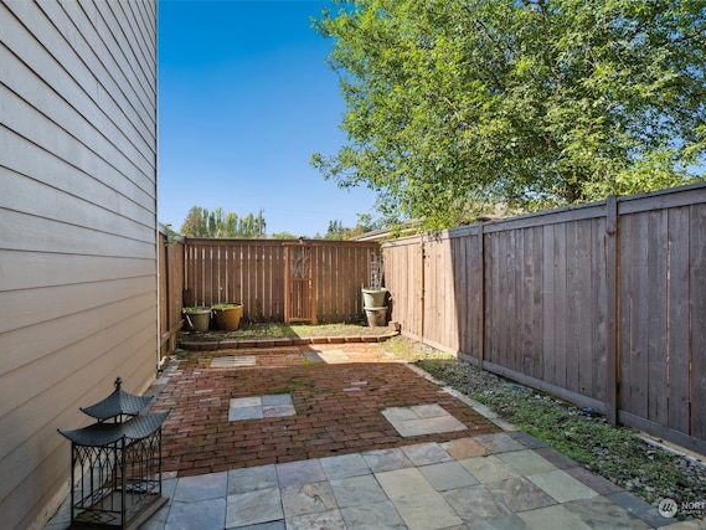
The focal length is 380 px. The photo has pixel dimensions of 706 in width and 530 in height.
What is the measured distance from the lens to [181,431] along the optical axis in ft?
9.34

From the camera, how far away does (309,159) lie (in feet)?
28.4

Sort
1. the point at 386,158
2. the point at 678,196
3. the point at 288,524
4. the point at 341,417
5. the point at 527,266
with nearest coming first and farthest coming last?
the point at 288,524
the point at 678,196
the point at 341,417
the point at 527,266
the point at 386,158

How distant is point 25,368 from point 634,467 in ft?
10.5

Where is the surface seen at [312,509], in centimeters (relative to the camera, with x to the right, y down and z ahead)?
(-20, 122, 191)

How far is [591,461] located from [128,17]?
4.69 metres

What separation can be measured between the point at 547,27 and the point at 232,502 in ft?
22.7

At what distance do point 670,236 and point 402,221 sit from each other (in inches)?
187

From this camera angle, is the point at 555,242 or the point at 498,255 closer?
the point at 555,242

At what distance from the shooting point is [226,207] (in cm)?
2500

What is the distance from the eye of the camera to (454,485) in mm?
2112

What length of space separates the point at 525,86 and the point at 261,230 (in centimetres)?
1951

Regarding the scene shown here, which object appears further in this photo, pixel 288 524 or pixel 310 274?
pixel 310 274

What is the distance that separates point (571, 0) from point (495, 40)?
109 centimetres

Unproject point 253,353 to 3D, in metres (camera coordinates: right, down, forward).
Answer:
(-1.43, 1.27, 5.54)

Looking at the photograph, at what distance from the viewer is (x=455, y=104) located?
18.8 feet

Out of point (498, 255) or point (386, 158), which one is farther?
point (386, 158)

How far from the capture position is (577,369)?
3.18 m

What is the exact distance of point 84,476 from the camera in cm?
224

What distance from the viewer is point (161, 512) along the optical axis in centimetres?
188

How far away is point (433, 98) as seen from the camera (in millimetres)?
6037

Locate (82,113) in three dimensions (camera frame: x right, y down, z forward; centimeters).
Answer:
(-161, -90, 229)

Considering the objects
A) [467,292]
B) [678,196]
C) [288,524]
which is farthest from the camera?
[467,292]
